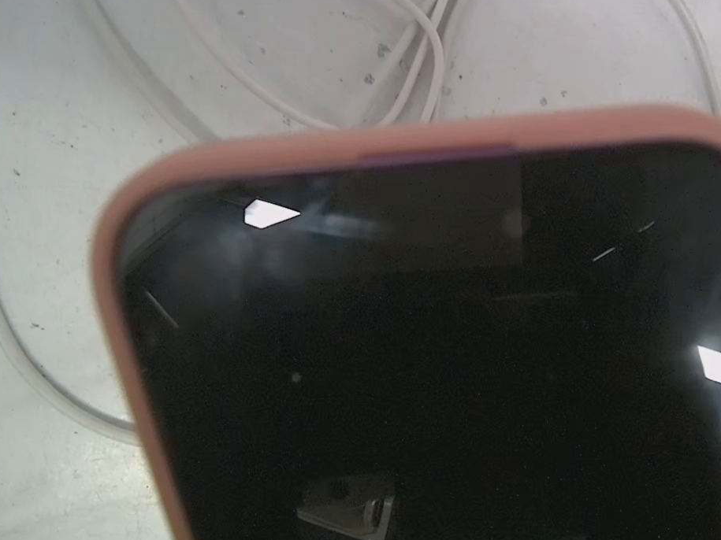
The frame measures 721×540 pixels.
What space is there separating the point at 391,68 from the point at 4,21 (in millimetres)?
139

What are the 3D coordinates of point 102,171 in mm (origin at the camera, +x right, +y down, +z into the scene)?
(-96, -36, 222)

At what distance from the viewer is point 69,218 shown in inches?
8.77

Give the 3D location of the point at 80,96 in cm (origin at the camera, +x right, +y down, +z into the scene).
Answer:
(-10.1, -6.1, 21.6)

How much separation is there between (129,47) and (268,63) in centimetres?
5.0

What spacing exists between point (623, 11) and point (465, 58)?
8.9 cm

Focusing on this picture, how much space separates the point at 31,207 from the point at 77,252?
0.070 feet

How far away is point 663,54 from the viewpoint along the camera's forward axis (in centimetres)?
25.1

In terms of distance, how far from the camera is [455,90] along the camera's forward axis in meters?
0.238

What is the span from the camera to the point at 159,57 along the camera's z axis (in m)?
0.218

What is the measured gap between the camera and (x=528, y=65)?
241mm

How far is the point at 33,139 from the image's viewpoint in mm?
217

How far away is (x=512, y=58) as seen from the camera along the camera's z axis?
239 mm

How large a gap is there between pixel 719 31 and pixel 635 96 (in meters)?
0.063

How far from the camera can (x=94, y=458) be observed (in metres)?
0.239

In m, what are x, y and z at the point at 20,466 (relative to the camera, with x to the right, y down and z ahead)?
(-0.129, 0.071, 0.235)

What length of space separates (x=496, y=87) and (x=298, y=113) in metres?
0.092

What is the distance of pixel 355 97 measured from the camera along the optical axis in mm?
231
